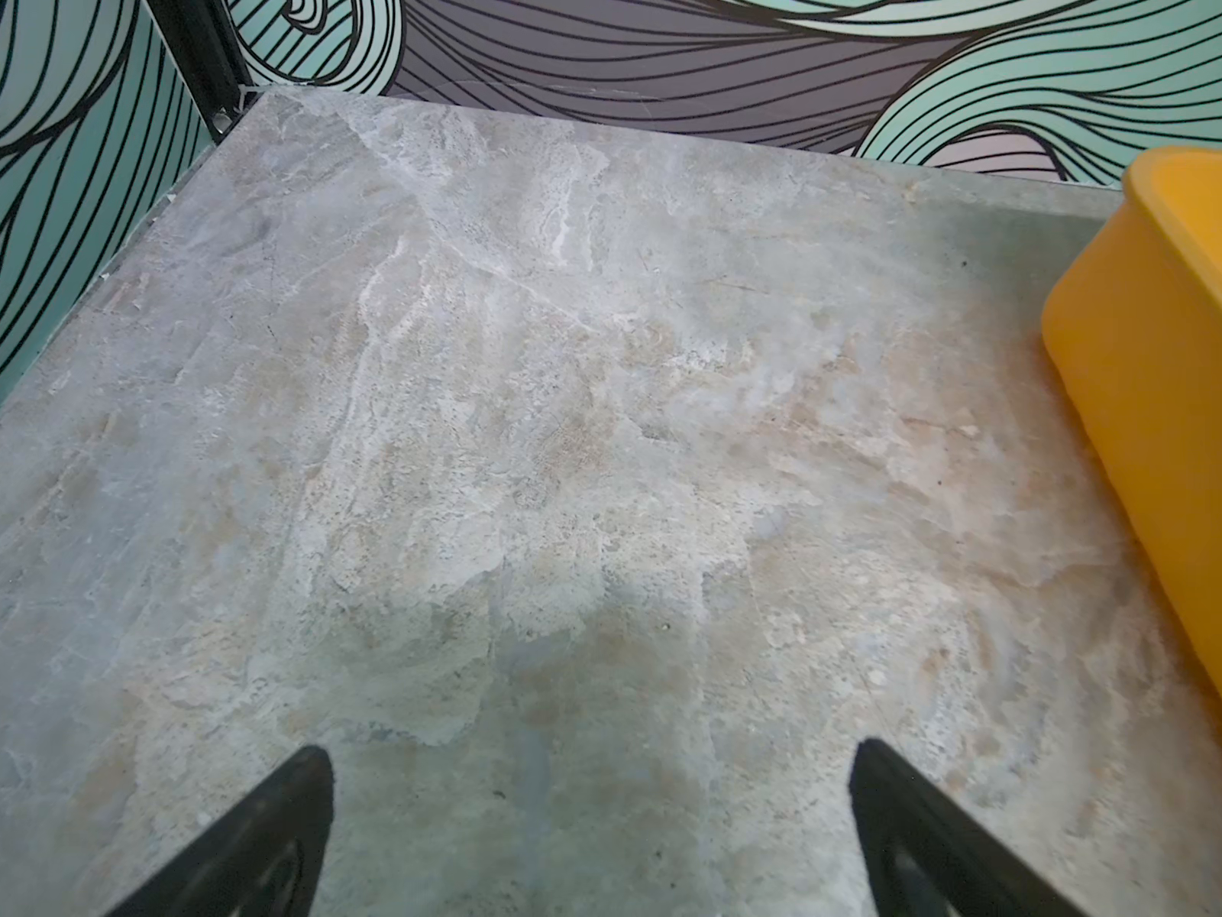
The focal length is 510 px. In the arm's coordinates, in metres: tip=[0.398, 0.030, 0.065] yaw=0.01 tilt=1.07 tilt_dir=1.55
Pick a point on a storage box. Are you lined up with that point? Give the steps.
Storage box: at (1200, 381)
Going straight down, the gripper lands at: (580, 788)
Offset right in the image ≈ 0.203 m
Offset up in the image ≈ 0.105 m
Image right, in the arm's axes = (cos(yaw), sin(yaw)) = (cos(0.01), sin(0.01)) = (1.000, 0.010)
Image up, in the arm's axes = (-sin(yaw), cos(yaw)) = (-0.010, 1.000)
Move = offset right * image right + offset up * image up = 0.203 * (1.000, 0.010) + 0.105 * (-0.010, 1.000) = (0.202, 0.107) m
Goal = tip + move = (0.398, 0.030) + (0.202, 0.107) = (0.600, 0.137) m
Length of the move = sqrt(0.202^2 + 0.107^2) = 0.229 m
Lined up (within 0.02 m)? 0.229 >= 0.02, so no
